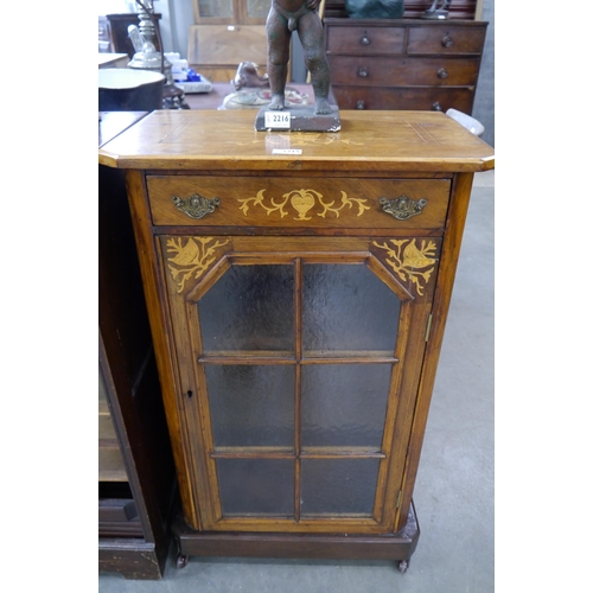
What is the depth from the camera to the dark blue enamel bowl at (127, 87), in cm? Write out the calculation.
Edges: (98, 89), (162, 90)
Physical span parallel to the image plane ≈ 14.6 cm
Span in the image = sqrt((162 - 98)^2 + (90 - 89)^2) = 64 px
Focal length ≈ 470 px
Distance from the camera = focal length * physical span / span in the image = 470 * 14.6 / 64 = 107.2 cm
